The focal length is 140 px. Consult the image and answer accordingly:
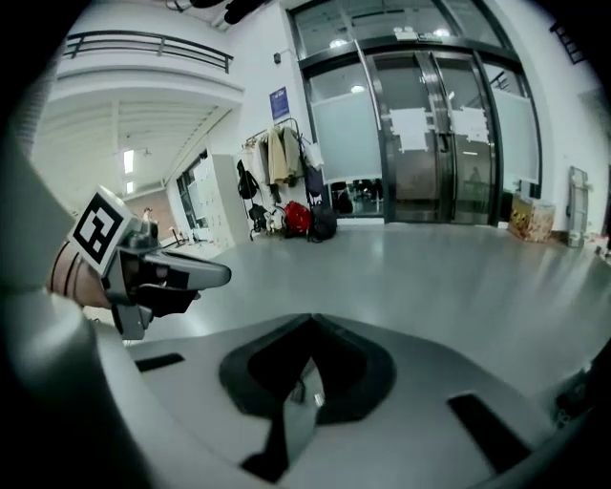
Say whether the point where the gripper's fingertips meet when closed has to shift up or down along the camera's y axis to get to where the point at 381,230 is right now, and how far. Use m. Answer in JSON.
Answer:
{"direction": "up", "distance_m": 0.189}

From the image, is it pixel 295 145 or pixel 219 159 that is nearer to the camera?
pixel 295 145

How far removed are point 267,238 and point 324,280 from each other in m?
1.46

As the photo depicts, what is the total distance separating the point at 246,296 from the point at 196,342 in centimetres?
45.4

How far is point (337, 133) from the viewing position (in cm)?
181.5

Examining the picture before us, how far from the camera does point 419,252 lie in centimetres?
111.3

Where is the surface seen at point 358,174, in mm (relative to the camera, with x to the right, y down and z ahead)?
(696, -981, 1942)

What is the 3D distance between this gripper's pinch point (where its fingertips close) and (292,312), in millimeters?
763

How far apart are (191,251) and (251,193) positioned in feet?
9.21

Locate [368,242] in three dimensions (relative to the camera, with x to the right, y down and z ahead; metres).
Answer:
(0.628, 0.010, 1.493)

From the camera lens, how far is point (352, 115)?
1.61 metres

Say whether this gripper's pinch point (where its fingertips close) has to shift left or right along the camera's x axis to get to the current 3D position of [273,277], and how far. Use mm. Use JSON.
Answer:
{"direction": "left", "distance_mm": 302}

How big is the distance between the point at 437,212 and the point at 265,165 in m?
2.42

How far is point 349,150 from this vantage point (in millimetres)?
1852

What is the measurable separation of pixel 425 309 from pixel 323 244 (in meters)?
1.16

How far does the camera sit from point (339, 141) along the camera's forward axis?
185.8cm

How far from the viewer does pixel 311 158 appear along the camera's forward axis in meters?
1.53

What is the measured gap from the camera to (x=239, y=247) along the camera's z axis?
2.02 m

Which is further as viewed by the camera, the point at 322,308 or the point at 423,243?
the point at 423,243

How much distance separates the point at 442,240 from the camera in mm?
1216

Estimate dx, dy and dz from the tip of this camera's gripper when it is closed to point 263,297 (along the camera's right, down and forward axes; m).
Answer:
(-0.325, 0.338, 0.825)

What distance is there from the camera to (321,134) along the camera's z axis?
1.91 m

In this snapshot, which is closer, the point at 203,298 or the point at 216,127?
the point at 203,298

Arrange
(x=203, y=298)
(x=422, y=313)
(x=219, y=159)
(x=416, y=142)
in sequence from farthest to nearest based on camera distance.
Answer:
1. (x=219, y=159)
2. (x=416, y=142)
3. (x=203, y=298)
4. (x=422, y=313)

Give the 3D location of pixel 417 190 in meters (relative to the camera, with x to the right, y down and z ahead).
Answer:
(1.451, -0.689, 1.636)

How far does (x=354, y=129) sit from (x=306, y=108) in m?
0.81

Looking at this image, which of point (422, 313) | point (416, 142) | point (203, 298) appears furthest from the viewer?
point (416, 142)
